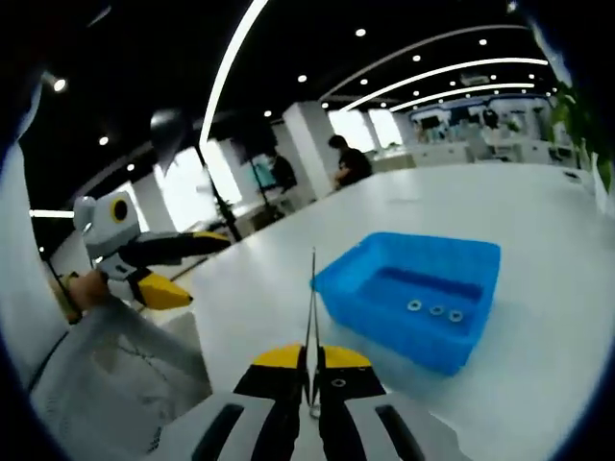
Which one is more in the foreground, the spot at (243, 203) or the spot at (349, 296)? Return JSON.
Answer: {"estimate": "spot at (349, 296)"}
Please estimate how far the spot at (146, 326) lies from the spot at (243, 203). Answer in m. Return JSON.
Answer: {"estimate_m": 4.212}
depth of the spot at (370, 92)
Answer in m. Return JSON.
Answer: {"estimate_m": 3.858}
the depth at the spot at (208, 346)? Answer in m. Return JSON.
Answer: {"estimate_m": 0.245}
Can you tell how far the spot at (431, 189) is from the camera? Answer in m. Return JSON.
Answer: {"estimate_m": 0.531}
